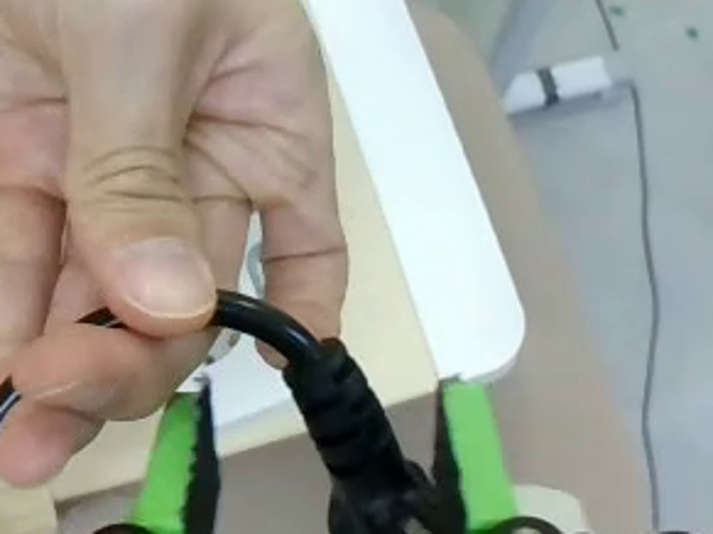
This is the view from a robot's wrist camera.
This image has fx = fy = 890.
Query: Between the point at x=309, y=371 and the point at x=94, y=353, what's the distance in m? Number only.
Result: 0.038
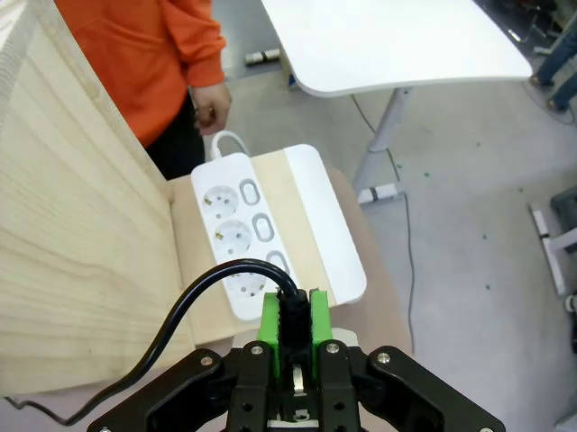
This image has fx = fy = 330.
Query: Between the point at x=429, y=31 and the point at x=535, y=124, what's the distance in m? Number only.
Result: 1.703
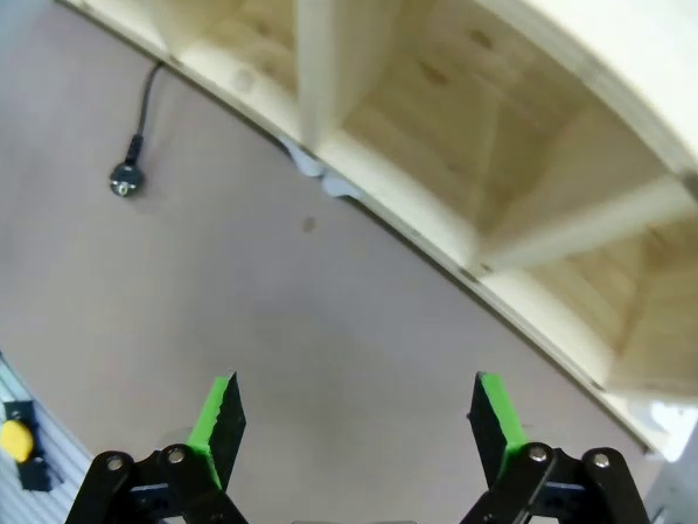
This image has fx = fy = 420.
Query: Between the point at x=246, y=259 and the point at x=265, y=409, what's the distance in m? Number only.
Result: 0.154
